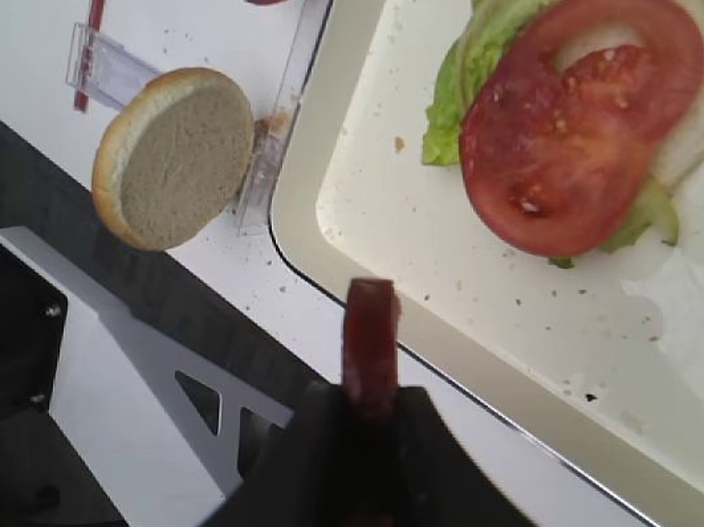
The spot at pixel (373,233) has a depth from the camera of 30.2 cm.
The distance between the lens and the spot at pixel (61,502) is 206.8 cm.
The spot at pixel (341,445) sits 10.4 cm from the camera.
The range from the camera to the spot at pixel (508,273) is 26.7 cm.
